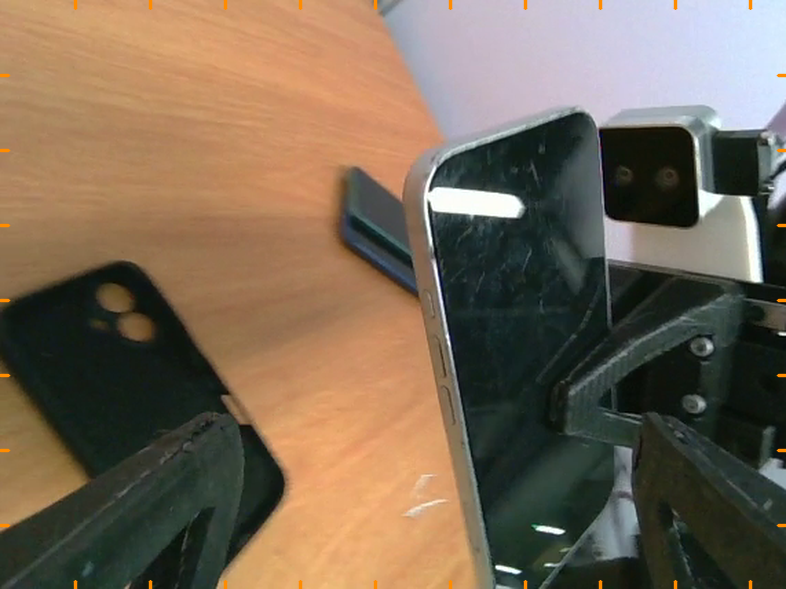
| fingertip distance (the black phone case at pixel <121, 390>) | 8.5 inches |
